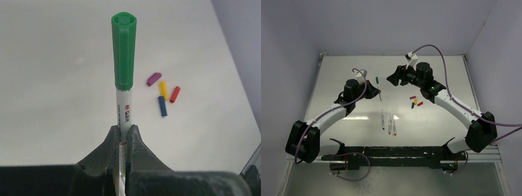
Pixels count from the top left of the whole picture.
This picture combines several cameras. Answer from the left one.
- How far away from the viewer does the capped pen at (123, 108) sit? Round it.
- approx. 13 cm
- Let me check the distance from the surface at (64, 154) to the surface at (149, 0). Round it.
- approx. 38 cm
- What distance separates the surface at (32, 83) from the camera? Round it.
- approx. 26 cm
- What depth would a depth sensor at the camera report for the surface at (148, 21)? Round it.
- approx. 43 cm
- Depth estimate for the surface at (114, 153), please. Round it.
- approx. 9 cm
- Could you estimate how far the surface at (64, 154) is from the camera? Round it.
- approx. 26 cm
